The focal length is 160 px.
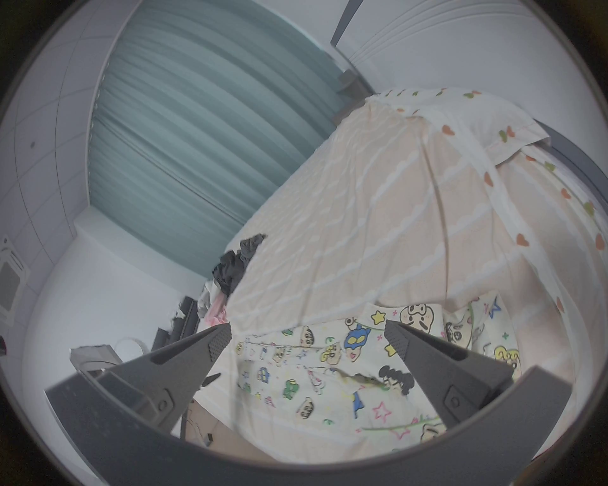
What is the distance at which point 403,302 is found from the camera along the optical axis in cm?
21.1

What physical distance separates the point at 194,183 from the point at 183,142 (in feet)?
1.437

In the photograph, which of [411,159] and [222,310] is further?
[222,310]

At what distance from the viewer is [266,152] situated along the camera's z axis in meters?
1.327

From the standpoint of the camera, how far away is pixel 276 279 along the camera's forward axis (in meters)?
0.557

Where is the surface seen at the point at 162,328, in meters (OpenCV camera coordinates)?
(-2.205, 1.329, 1.867)

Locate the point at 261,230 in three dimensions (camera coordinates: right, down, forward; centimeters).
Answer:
(-26.2, -7.8, 100.5)

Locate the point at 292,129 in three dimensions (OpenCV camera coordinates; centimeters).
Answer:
(-9.4, -94.7, 120.0)

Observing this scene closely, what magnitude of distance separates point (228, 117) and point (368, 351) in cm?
165.5

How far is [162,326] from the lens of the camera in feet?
6.230

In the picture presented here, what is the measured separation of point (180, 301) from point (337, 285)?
117.58 inches

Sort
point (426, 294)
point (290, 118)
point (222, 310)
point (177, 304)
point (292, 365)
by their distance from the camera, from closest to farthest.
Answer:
point (426, 294), point (292, 365), point (222, 310), point (290, 118), point (177, 304)

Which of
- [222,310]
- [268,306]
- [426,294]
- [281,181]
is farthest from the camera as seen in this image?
[281,181]

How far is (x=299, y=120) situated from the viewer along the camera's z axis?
1.148 meters

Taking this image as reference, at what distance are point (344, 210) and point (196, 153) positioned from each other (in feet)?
5.278

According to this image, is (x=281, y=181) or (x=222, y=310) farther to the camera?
(x=281, y=181)

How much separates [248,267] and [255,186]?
1.003 meters

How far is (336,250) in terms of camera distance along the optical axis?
1.248 ft

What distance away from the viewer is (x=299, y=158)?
4.522ft

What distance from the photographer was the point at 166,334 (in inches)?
69.93

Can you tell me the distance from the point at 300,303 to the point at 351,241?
0.197 metres

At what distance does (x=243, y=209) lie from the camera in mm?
1733
